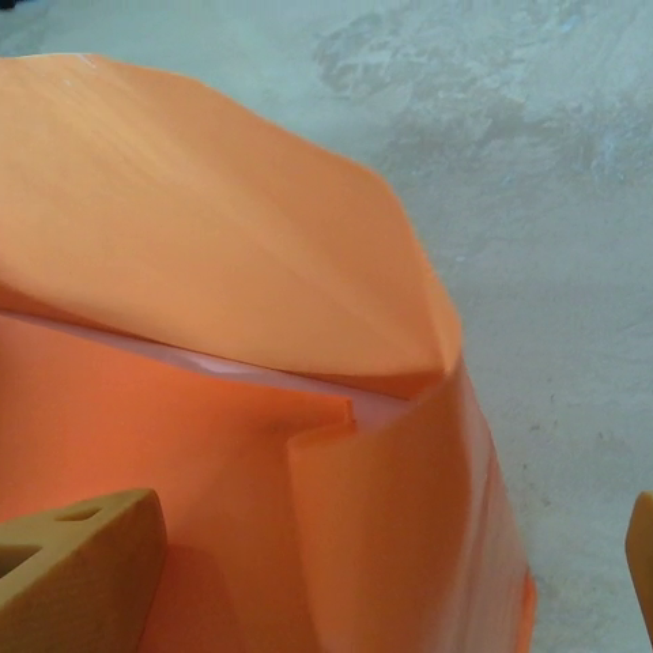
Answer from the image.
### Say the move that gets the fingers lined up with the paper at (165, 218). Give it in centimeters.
left by 5.0 centimeters, then up by 4.1 centimeters

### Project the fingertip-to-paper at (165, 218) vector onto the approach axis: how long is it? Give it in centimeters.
around 4.3 centimeters

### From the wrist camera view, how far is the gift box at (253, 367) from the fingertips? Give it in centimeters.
around 4.3 centimeters

